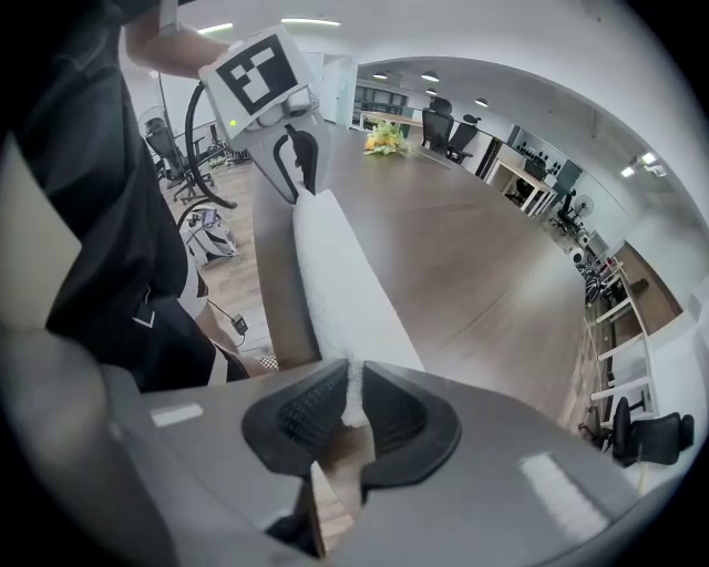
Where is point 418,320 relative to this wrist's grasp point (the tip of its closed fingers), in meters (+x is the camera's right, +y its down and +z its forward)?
(0.066, -0.013, 0.049)

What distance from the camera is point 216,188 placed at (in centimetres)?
170.3

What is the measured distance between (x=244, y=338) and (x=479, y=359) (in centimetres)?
103.5

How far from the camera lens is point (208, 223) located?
0.803m

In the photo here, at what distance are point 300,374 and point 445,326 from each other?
0.464 ft

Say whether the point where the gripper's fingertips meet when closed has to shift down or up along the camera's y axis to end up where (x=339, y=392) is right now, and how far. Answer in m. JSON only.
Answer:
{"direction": "down", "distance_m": 0.021}

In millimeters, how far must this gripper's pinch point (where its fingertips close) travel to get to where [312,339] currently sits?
43

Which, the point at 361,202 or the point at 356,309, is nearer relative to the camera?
the point at 356,309

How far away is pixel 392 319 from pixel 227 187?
8.775 feet

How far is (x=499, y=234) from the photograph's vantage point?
0.938 ft

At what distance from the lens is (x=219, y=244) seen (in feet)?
3.197

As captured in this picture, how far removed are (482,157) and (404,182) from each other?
287.8 cm

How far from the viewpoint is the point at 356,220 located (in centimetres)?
23.7

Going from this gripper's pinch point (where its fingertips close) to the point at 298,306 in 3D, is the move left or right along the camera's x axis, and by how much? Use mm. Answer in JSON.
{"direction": "left", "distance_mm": 49}

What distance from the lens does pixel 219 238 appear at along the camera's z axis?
952mm

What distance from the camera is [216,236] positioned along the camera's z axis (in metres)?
0.923

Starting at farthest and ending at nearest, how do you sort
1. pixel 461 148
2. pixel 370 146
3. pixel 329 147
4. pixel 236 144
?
pixel 461 148 > pixel 370 146 > pixel 329 147 > pixel 236 144

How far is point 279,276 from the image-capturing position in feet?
0.551

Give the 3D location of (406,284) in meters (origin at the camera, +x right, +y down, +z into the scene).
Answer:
(0.053, 0.005, 0.181)

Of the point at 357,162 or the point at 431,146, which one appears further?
the point at 431,146

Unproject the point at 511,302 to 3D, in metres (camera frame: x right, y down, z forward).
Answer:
(0.212, 0.033, 0.183)

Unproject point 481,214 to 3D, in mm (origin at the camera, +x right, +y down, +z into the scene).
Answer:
(286, -151, 323)

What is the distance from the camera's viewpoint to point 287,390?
62 millimetres

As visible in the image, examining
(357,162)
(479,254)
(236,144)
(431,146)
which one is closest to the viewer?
(236,144)

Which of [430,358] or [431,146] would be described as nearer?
[430,358]

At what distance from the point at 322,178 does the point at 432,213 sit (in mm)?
201

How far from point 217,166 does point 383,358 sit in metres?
4.015
